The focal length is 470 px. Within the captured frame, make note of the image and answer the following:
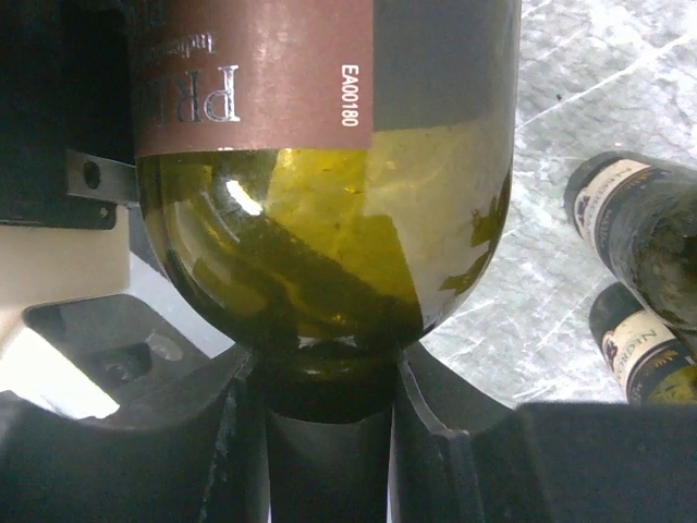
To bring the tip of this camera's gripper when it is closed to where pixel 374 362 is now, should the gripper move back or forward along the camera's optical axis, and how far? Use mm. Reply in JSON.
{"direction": "back", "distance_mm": 52}

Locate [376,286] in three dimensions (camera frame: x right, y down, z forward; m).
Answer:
(0.005, 0.004, 0.086)

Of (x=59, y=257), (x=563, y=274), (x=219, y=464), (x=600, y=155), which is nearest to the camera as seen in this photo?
(x=219, y=464)

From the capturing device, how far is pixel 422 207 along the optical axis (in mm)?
83

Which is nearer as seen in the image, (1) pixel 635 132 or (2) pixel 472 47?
(2) pixel 472 47

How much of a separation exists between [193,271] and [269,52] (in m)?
0.042

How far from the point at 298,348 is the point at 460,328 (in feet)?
1.250

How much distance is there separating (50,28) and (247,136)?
1.85 inches

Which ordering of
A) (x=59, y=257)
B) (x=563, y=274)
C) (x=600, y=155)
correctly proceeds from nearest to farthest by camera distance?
(x=59, y=257)
(x=600, y=155)
(x=563, y=274)

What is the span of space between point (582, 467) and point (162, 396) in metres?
0.070

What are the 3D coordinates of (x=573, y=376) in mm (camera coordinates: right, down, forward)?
(211, 108, 440)

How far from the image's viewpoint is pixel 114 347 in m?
0.112

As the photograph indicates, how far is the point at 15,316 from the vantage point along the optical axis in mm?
97

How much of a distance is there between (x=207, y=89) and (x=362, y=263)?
0.039 metres

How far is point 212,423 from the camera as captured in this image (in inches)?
2.84

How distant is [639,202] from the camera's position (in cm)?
23.7

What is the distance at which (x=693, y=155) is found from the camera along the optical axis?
0.362m

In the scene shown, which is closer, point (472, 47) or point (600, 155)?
point (472, 47)

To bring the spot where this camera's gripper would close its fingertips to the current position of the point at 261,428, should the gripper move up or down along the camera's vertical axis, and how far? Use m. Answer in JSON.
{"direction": "down", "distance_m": 0.019}

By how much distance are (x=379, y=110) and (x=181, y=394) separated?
5.8 centimetres

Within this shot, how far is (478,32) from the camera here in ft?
0.271

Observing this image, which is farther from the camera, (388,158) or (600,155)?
(600,155)

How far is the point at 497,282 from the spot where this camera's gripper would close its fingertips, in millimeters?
314

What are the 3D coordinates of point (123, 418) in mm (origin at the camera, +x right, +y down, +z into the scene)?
(-31, 22, 65)

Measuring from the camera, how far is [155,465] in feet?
0.173

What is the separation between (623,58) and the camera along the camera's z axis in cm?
35.4

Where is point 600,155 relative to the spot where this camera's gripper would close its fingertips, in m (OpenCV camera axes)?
(0.202, -0.101, 0.216)
